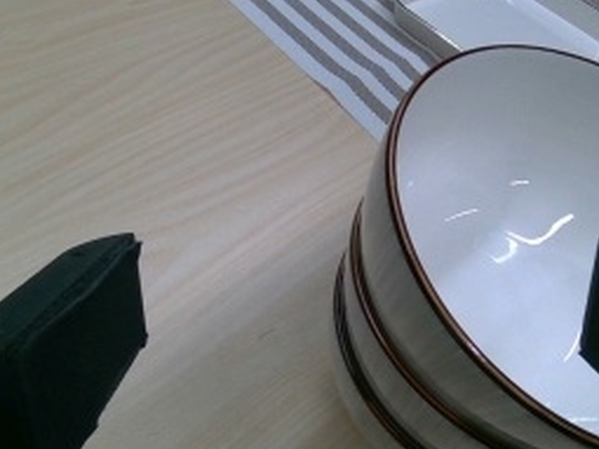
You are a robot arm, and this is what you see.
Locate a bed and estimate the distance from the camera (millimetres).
I don't see a bed.
What's the range from the camera to the spot at (527, 240)? (Unit: millimetres)
The depth is 173 mm.
Does this frame include the stacked bowls? Reply YES or NO.
YES
